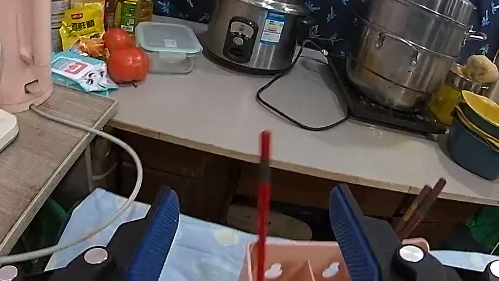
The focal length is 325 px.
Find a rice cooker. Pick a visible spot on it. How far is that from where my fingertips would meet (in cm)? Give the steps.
Where the fingertips would meet: at (252, 189), depth ~ 13.1 cm
Rice cooker: at (260, 27), depth ~ 74.8 cm
Ahead = object depth - fingertip depth = 74.8 - 13.1 = 61.7 cm
Right of the fingertips ~ 1.9 cm
Down from the fingertips ~ -21.7 cm
Distance = sqrt(ahead**2 + right**2 + down**2) = sqrt(61.7**2 + 1.9**2 + (-21.7)**2) = 65.4 cm
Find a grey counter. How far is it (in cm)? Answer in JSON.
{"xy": [231, 122], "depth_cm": 61.3}
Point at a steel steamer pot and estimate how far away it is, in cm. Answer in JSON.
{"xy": [410, 38], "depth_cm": 65.0}
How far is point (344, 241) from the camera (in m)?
0.10
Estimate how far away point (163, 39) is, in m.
0.72
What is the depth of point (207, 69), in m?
0.79
